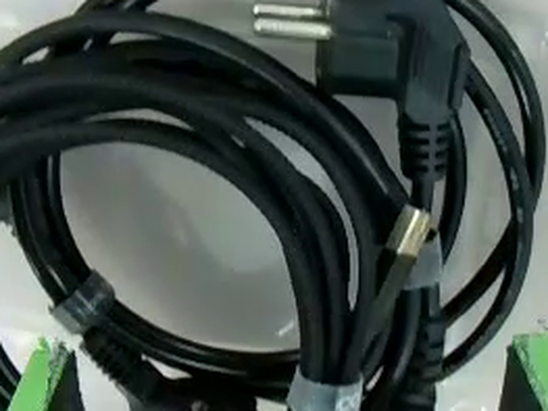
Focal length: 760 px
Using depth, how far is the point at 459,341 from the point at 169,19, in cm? 15.0
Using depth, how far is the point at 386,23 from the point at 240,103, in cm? 4.1
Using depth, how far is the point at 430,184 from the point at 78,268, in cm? 11.6
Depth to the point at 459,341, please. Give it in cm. 25.6
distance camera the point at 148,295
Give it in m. 0.266
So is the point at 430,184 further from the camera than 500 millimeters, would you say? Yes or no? No
